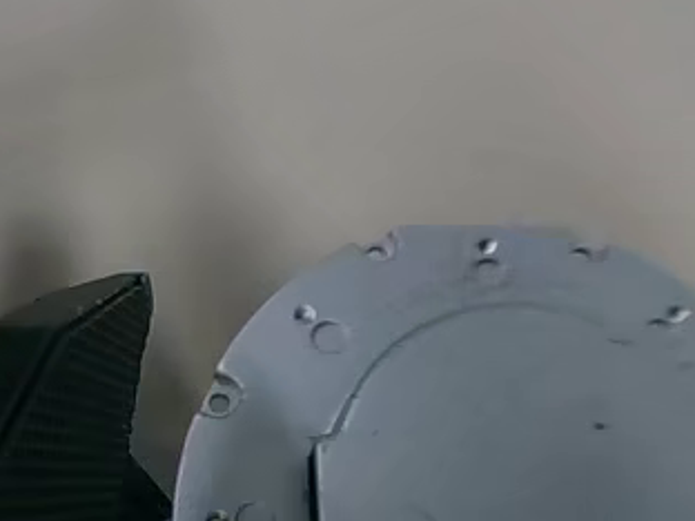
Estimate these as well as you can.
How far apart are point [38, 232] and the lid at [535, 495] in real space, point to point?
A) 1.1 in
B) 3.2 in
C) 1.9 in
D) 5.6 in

D)

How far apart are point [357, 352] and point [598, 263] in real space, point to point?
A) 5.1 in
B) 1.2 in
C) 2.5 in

B)

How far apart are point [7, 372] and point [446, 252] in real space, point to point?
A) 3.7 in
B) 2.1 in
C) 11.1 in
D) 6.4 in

B)

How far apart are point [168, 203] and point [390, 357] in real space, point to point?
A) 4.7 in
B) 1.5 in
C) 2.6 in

A)

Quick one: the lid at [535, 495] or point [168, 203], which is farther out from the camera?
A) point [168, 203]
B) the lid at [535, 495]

A)

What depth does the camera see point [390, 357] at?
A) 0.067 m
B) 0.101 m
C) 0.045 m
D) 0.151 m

B)

